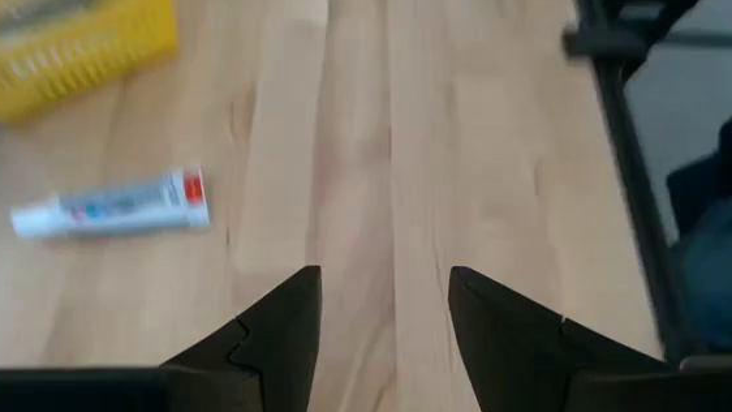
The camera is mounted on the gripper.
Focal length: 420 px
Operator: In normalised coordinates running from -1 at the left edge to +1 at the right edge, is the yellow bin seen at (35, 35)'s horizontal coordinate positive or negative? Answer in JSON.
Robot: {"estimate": "negative"}
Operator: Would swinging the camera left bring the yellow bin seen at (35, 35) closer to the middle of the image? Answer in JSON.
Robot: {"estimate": "yes"}
